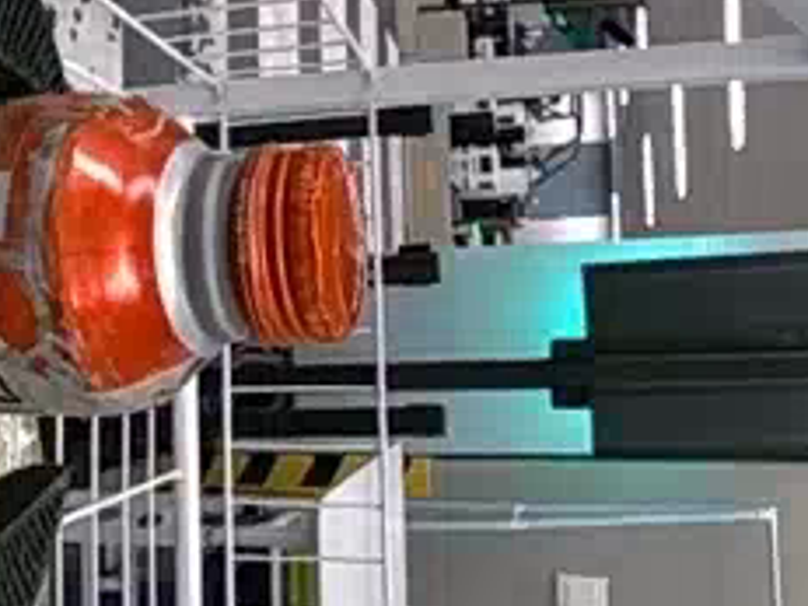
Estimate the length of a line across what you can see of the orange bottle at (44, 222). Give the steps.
Actual size ≈ 5.9 cm
Endpoints: (42, 96), (48, 411)
Size in the image = √((48 - 42)² + (411 - 96)²) = 315 px
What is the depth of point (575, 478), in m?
1.897
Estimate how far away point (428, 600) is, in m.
1.961
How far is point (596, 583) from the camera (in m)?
1.854
